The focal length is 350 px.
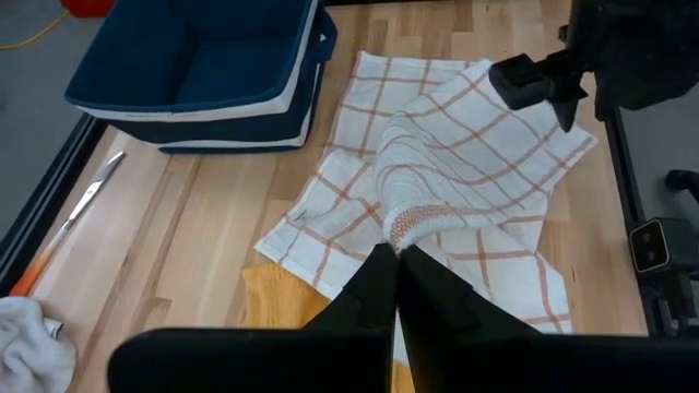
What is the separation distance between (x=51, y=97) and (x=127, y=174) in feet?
5.936

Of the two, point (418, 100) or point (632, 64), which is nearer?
point (632, 64)

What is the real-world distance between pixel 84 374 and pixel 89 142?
0.357 metres

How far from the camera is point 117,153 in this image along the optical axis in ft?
1.807

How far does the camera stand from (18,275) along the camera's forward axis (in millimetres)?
465

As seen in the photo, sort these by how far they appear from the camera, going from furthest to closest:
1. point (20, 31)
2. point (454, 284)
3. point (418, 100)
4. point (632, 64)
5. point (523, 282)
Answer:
point (20, 31), point (418, 100), point (523, 282), point (632, 64), point (454, 284)

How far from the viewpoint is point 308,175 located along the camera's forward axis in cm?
47.5

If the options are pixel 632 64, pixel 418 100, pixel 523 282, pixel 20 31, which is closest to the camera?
pixel 632 64

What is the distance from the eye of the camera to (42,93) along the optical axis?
1822 millimetres

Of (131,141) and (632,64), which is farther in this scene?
(131,141)

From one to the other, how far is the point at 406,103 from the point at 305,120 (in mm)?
146

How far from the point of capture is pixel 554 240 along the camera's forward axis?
386 millimetres

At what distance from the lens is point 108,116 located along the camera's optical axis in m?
0.407

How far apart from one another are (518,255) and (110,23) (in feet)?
1.898

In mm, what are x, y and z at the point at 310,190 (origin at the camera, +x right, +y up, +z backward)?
(-52, 12, -442)

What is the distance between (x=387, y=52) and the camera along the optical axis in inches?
22.36

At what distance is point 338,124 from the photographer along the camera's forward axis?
50.1 centimetres

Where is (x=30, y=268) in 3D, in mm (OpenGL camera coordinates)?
(-431, -91, -467)

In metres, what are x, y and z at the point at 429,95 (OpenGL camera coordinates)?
(0.106, 0.144, -0.484)

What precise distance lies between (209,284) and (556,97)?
41.9cm

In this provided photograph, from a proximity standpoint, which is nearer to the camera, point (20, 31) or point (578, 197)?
point (578, 197)

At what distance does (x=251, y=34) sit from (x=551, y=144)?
0.488 m

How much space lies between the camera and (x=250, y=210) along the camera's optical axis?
463 mm
